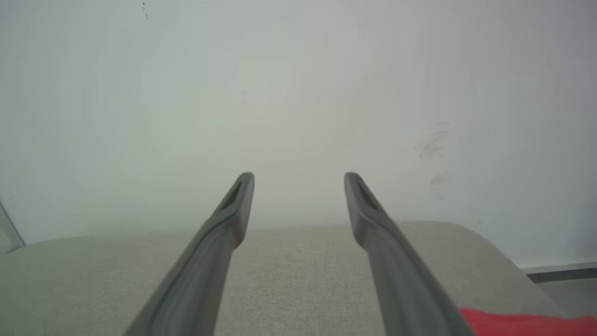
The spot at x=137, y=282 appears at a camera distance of 36.7cm.
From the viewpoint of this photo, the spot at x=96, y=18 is 53.2cm away.
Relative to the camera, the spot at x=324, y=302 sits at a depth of 29.5cm.
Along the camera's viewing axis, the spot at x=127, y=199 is 68.5cm out.
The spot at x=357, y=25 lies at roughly 48.2cm from the camera.
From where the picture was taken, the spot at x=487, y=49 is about 46.7cm away.
